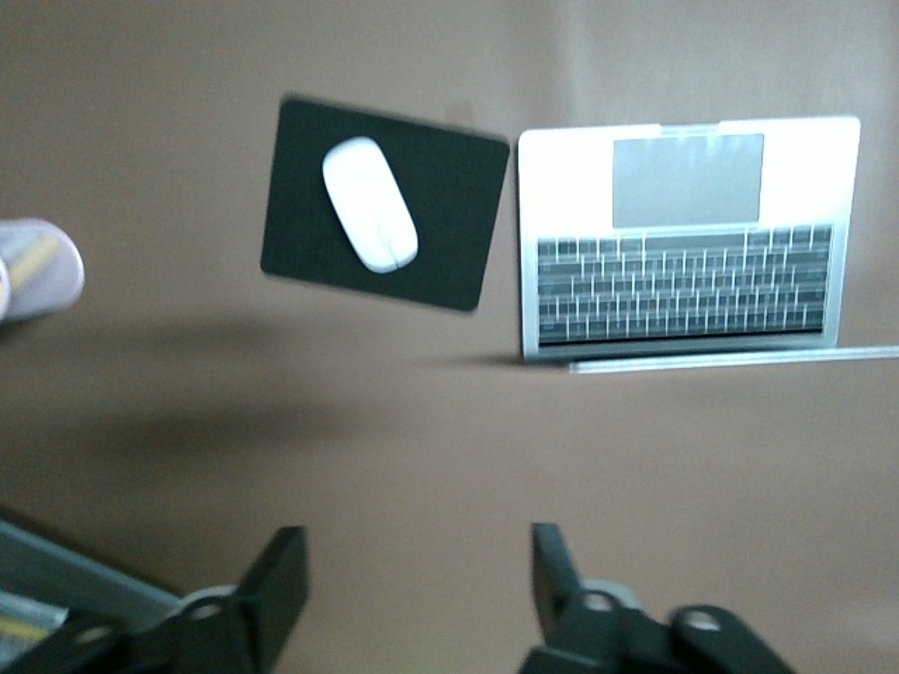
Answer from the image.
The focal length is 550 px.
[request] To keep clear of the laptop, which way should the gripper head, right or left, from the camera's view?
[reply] left
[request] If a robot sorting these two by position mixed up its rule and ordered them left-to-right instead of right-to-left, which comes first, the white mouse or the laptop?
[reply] the white mouse
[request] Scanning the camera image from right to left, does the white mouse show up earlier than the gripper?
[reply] no
